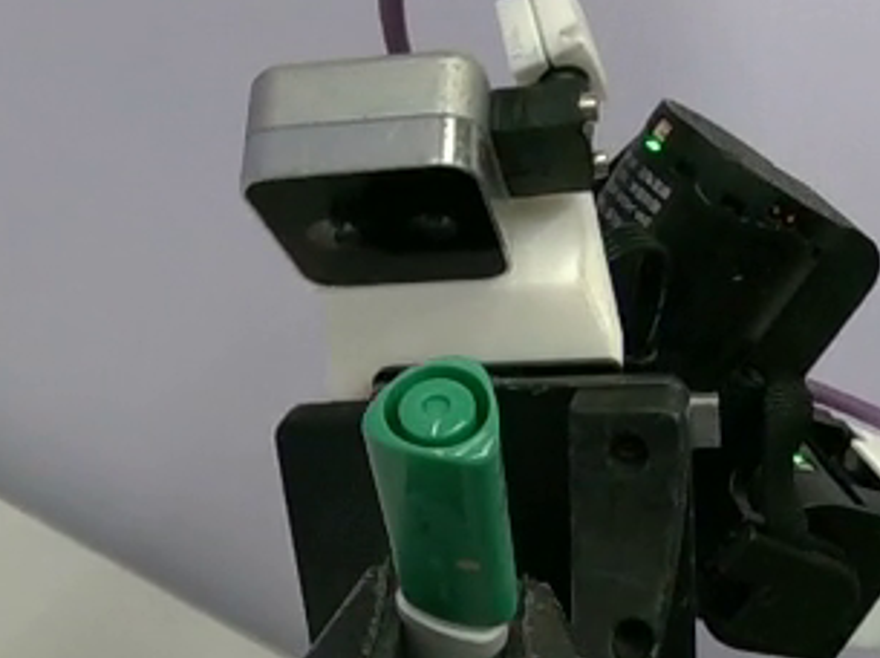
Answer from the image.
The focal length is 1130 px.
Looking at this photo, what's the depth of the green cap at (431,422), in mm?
Somewhere near 108mm.
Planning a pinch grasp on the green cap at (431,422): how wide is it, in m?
Maybe 0.012m.
